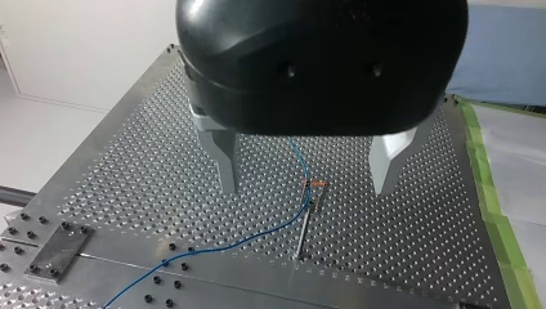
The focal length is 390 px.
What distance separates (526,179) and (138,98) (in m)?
0.880

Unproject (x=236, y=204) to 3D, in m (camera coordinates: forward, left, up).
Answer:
(0.697, 0.073, -0.067)

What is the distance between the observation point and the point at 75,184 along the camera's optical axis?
687 mm

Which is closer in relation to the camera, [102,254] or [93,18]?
[102,254]

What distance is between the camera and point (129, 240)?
61.4 cm

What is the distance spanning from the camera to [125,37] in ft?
5.360

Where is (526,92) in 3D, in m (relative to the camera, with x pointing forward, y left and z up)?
(1.086, -0.688, 0.207)

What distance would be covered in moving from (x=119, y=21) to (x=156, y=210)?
1217 mm

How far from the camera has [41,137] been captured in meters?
1.780

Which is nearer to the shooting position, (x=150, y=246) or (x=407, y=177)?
(x=150, y=246)

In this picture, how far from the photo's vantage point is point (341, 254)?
2.101 ft

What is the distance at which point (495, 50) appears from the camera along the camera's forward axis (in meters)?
1.094

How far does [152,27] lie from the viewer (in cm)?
157.2

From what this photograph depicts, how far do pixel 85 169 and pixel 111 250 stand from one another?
199 mm

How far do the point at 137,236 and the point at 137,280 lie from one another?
3.15 inches

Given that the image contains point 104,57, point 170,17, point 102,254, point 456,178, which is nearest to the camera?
point 102,254

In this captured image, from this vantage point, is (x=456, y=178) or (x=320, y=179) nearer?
(x=320, y=179)

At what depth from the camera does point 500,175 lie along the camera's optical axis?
2.768 feet

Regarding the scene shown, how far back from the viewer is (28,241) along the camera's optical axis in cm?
59.2

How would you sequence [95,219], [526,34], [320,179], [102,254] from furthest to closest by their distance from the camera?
1. [526,34]
2. [320,179]
3. [95,219]
4. [102,254]

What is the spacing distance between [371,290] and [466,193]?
1.082 ft

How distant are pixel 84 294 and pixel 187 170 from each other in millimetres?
282

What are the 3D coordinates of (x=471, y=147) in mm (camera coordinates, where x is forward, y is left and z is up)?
(909, -450, 45)
